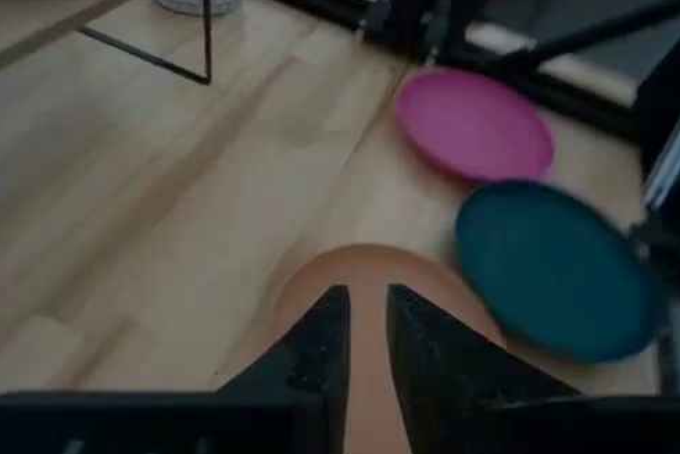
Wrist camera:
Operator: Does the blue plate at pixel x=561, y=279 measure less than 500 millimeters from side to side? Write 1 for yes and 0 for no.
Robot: 1
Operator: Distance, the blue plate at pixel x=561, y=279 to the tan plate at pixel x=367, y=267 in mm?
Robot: About 197 millimeters
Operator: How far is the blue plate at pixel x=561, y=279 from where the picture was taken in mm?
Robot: About 440 millimeters
